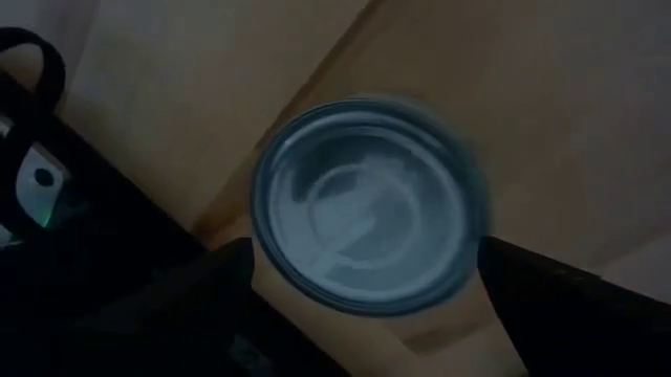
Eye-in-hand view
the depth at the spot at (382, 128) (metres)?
Roughly 0.115 metres from the viewpoint.

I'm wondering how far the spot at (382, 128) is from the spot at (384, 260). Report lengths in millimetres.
Somewhere around 54 millimetres.

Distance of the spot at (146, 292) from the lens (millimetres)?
66 millimetres from the camera.

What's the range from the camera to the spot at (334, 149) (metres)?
About 0.124 metres from the camera.

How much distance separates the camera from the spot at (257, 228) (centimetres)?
It's 13.9 centimetres away.

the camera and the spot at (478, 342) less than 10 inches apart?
Yes.

